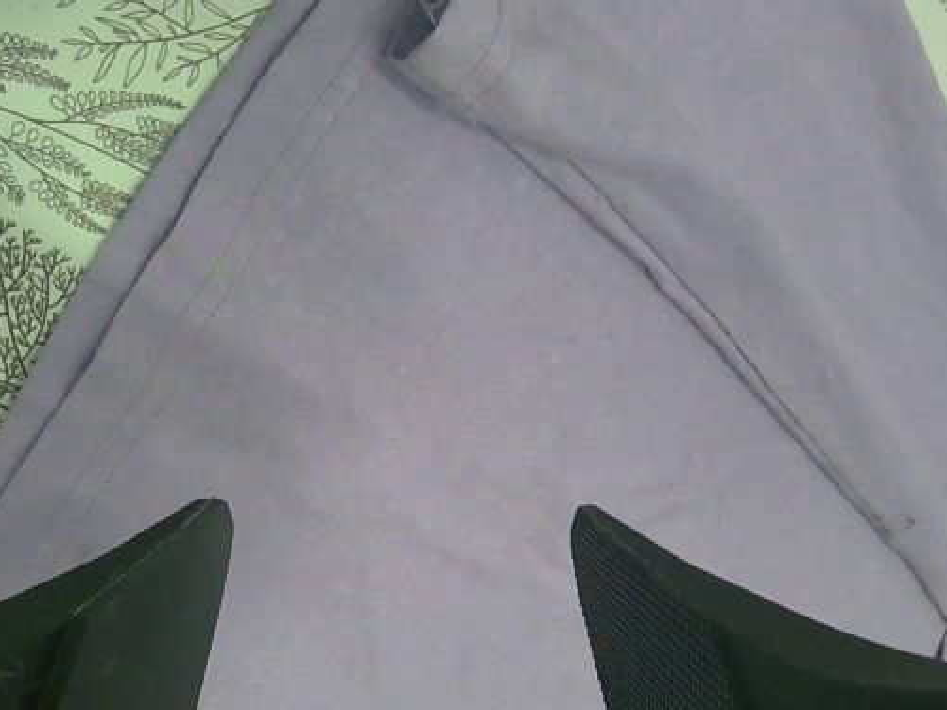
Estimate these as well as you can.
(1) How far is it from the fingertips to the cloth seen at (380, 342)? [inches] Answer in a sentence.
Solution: The straight-line distance between the gripper tips and the cloth seen at (380, 342) is 3 in.
